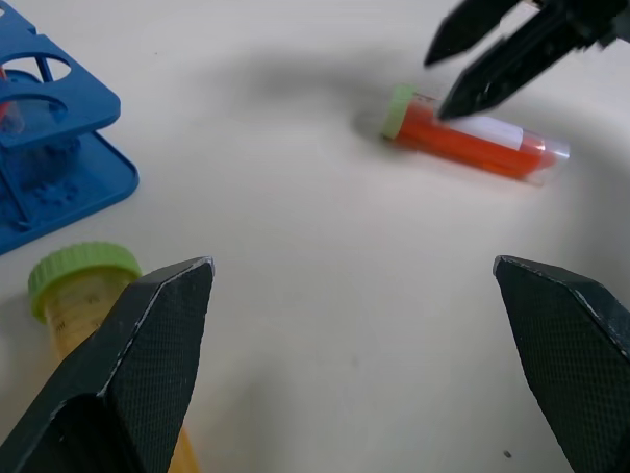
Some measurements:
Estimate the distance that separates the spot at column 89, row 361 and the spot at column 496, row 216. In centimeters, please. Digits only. 21.9
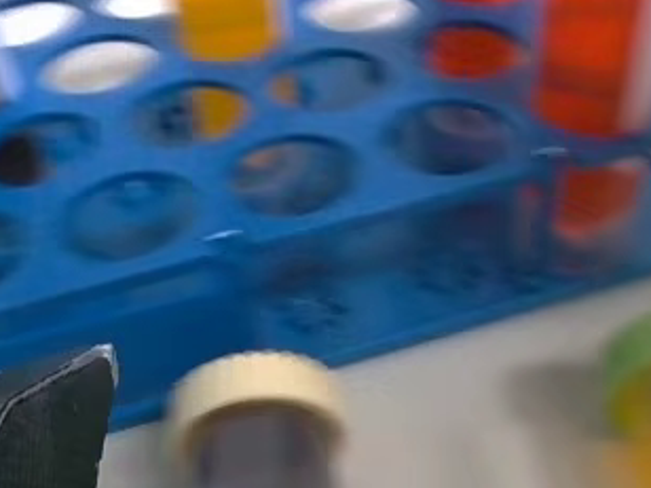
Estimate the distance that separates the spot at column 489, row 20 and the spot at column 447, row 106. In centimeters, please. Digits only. 4.0
